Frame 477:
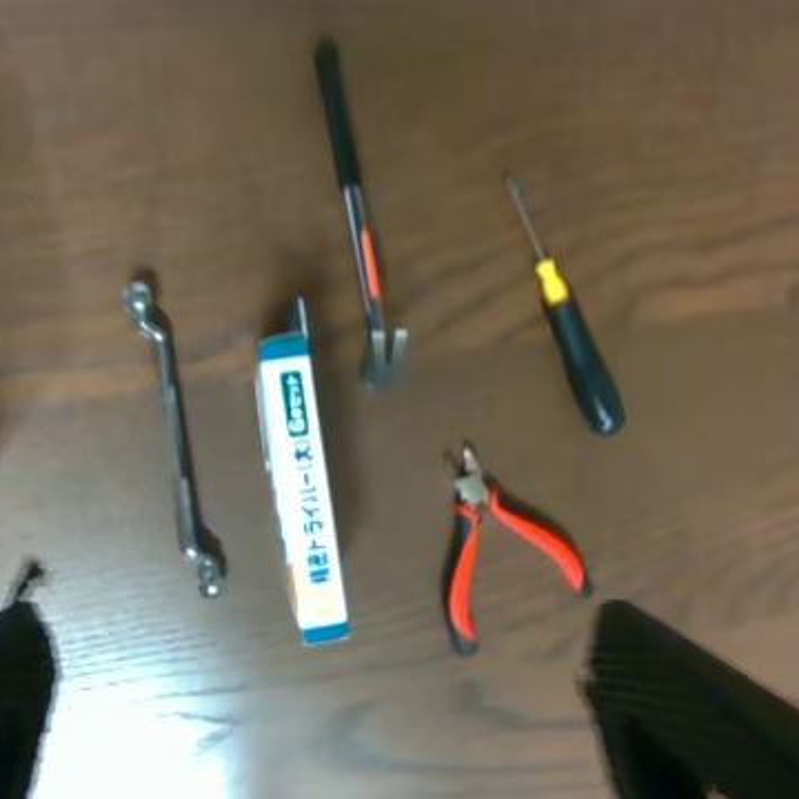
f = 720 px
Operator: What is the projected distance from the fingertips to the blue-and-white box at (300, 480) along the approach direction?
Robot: Looks like 19.2cm.
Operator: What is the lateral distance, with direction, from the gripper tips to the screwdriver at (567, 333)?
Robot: Estimate: 13.3cm right.
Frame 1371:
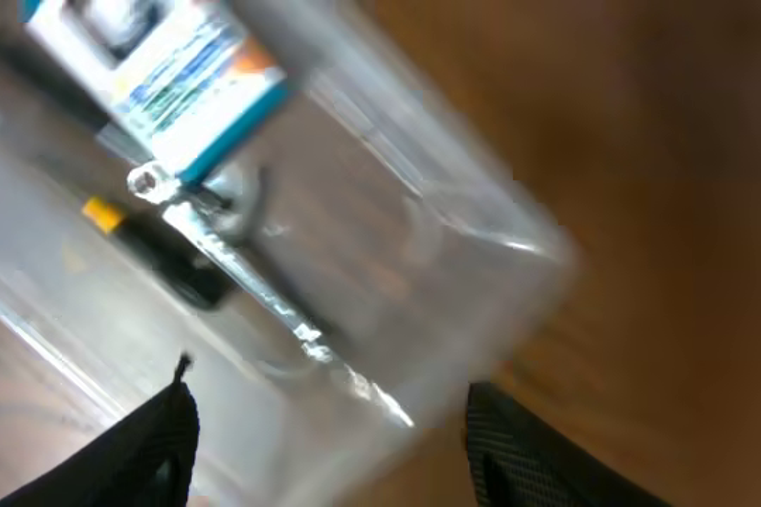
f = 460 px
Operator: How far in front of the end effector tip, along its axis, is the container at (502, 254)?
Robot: Approx. 19.1cm.
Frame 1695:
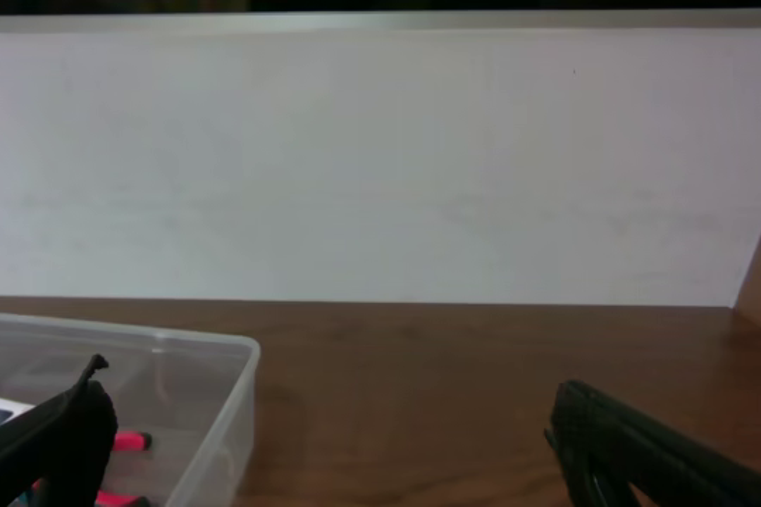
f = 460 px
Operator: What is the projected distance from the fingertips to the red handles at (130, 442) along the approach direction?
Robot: 20.9cm more.
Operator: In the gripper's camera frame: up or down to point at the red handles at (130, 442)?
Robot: Down, toward the red handles at (130, 442).
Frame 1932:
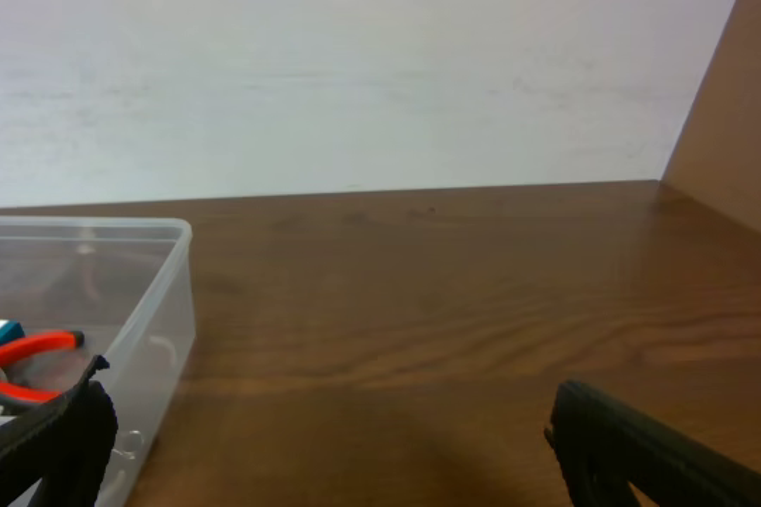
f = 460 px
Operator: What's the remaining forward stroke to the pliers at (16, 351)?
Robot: Looks like 19.9cm.
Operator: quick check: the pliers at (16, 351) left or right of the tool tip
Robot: Left.
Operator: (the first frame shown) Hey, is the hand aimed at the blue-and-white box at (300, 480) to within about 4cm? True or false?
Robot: false
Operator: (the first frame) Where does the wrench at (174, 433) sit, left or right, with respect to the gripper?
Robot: Left!
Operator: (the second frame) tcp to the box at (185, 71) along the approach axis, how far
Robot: Roughly 20.0cm.
